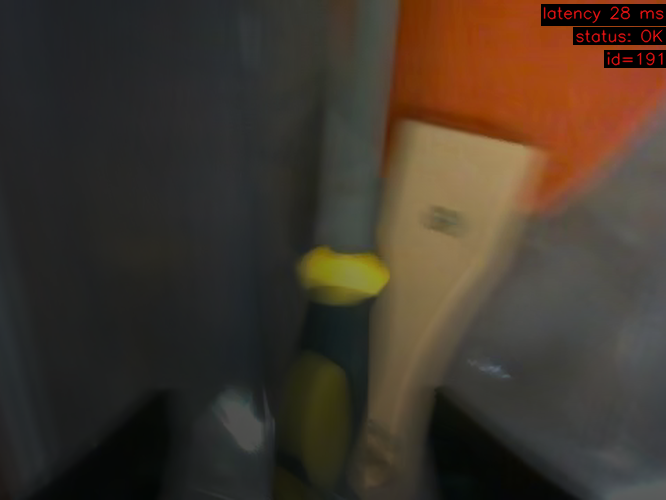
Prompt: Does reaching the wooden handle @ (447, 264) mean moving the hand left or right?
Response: right

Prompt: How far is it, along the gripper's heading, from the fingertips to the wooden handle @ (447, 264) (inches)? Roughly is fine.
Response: 2

